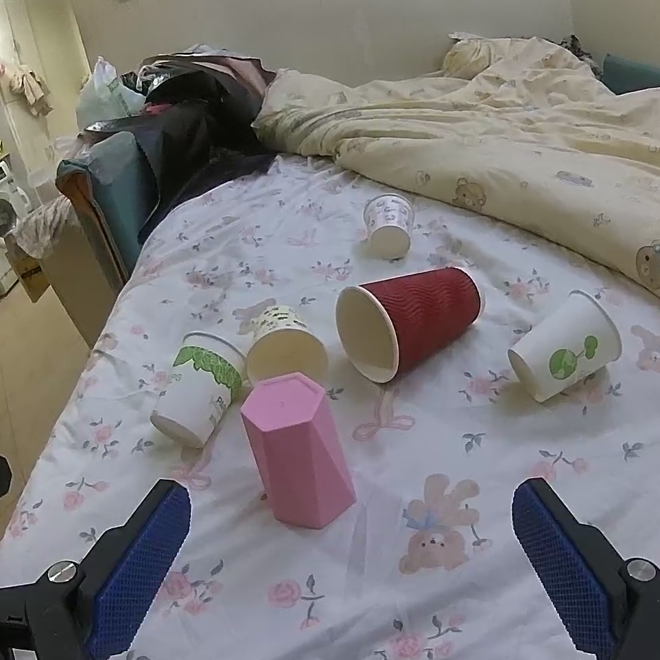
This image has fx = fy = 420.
Q: If the green leaf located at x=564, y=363 is handed over to where the pink cup located at x=285, y=413 sits, which way does it travel in the image, right or left?
A: left
Q: Suppose the pink cup located at x=285, y=413 gets towed away from the green leaf. Which side of the pink cup located at x=285, y=413 is at the back, right or left?
A: right
